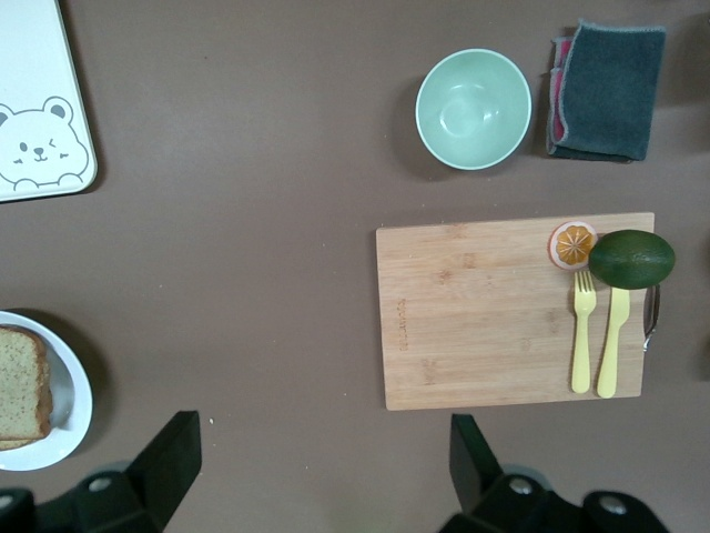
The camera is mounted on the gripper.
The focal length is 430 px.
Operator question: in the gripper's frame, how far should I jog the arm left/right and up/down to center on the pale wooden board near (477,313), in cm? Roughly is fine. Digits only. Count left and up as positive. (-16, -4)
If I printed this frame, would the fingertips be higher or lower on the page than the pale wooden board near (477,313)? lower
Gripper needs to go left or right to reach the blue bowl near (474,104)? right
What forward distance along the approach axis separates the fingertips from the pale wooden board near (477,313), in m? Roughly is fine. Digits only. 0.36
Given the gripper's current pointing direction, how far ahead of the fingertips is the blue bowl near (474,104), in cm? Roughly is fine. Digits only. 34
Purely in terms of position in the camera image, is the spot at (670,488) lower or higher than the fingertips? lower
